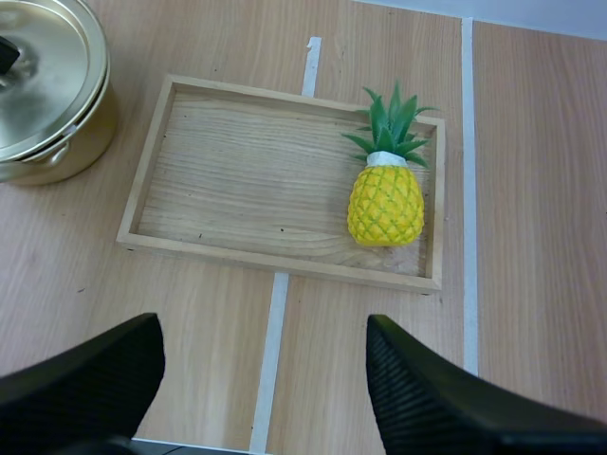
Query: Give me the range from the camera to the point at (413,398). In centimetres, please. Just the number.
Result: 8
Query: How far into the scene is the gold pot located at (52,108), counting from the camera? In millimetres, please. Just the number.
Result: 261
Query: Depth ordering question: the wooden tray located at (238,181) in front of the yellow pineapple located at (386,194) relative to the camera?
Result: No.
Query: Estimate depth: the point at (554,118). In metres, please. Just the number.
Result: 0.38
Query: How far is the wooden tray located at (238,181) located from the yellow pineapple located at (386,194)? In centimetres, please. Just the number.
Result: 13
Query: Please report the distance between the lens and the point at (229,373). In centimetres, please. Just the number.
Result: 29
